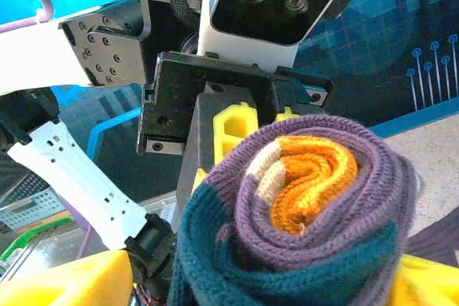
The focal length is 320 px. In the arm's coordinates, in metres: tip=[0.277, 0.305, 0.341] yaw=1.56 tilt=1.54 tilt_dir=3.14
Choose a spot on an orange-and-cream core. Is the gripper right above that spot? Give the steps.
Orange-and-cream core: pixel (309, 182)
Where the gripper would land: (247, 266)
Offset right in the image ~ 0.026 m
Offset up in the image ~ -0.004 m
Image right, in the arm's axes = (cos(yaw), sin(yaw)) = (cos(1.56), sin(1.56)) = (0.011, 1.000)
Image up, in the arm's axes = (-sin(yaw), cos(yaw)) = (-1.000, 0.011)
Move = offset right * image right + offset up * image up = 0.026 * (0.011, 1.000) + (-0.004) * (-1.000, 0.011) = (0.004, 0.026) m
Target = tip + move = (0.277, 0.305) + (0.004, 0.026) = (0.281, 0.331) m
Distance to move = sqrt(0.004**2 + 0.026**2) = 0.026 m
Lined up (within 0.02 m)? 0.026 >= 0.02, so no
